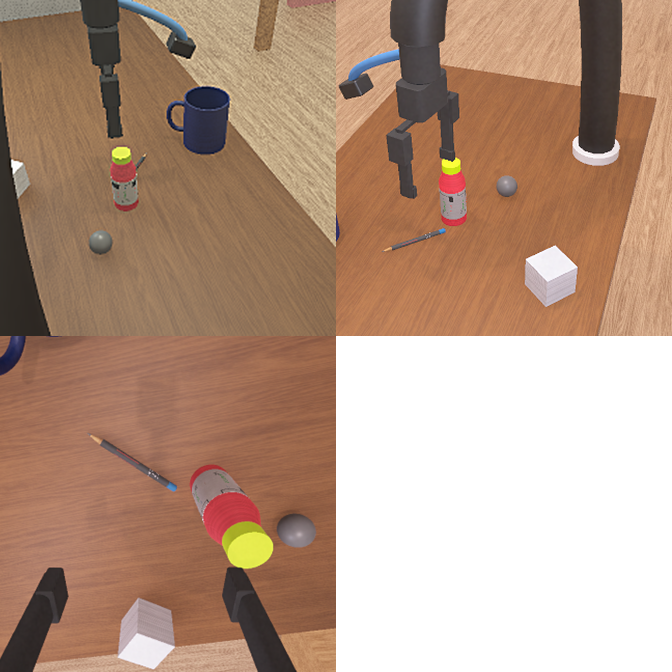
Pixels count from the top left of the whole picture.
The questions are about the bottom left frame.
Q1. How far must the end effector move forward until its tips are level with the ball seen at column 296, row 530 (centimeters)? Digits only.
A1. 10.5

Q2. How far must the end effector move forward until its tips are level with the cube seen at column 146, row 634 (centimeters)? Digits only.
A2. 8.6

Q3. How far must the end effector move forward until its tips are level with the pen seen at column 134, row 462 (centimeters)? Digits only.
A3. 13.0

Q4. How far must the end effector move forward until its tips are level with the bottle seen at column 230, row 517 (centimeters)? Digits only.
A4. 4.2

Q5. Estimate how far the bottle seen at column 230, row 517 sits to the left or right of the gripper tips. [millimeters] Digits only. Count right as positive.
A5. +61

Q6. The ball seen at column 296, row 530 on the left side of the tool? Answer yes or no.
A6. No.

